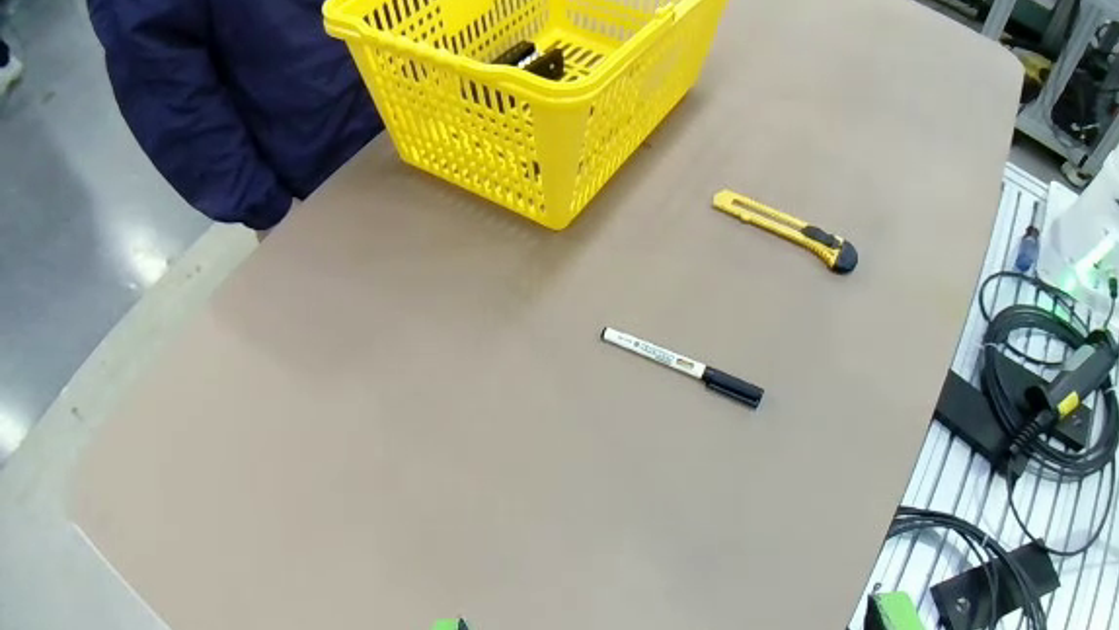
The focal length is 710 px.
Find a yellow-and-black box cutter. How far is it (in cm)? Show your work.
Position in the image: (786, 231)
Edge pixels: (718, 192), (855, 263)
Apparent size = √((855 − 718)² + (263 − 192)²) = 154 px
Physical size ≈ 14.4 cm
Distance from the camera = focal length × physical size ÷ apparent size = 710 × 14.4 ÷ 154 = 66.4 cm
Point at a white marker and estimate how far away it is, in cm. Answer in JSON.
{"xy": [683, 365], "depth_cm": 55.4}
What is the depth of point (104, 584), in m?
1.24
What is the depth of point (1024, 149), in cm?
217.6
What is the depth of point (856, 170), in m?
0.69
